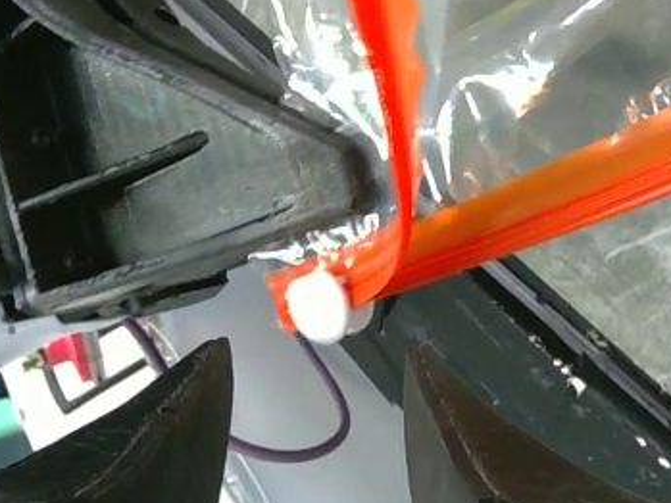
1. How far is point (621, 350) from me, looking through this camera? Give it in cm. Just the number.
28.3
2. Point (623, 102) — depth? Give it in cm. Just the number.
23.8
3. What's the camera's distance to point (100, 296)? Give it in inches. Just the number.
6.4
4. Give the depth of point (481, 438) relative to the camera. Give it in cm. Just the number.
9.3
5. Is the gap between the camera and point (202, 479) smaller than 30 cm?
Yep.
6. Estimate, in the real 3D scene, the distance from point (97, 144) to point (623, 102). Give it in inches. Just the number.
6.4
